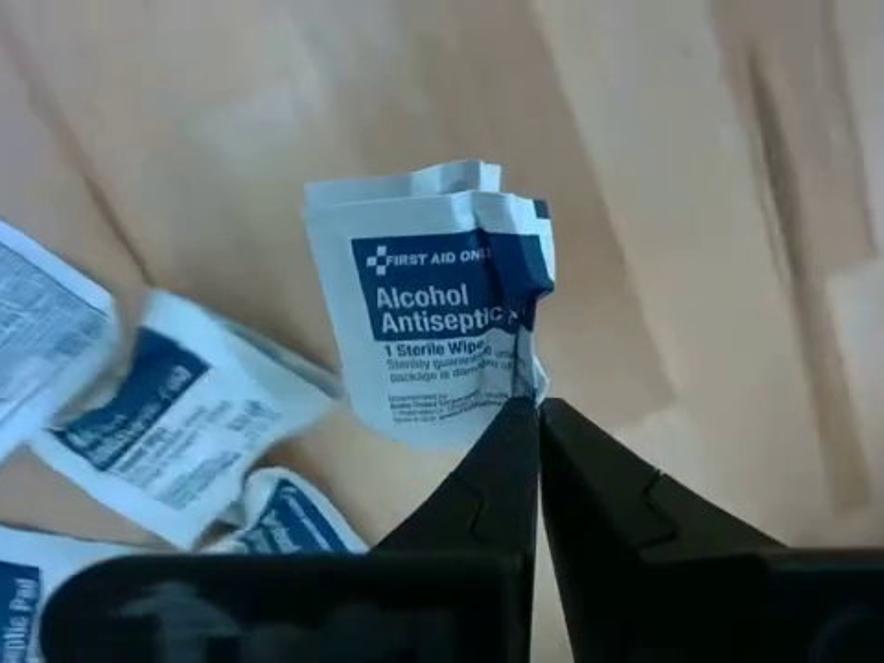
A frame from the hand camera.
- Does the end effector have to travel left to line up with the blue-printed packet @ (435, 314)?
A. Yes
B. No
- A
